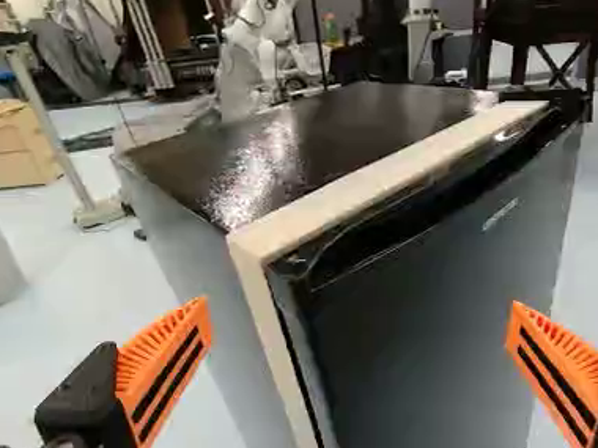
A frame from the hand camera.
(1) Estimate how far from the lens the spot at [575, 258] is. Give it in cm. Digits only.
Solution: 130.9
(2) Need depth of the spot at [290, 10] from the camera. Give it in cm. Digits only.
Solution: 243.4
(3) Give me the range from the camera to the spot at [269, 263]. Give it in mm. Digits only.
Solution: 252
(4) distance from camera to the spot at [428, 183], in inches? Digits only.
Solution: 11.8
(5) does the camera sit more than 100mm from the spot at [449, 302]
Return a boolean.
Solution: true
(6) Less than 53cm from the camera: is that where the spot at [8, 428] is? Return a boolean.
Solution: false
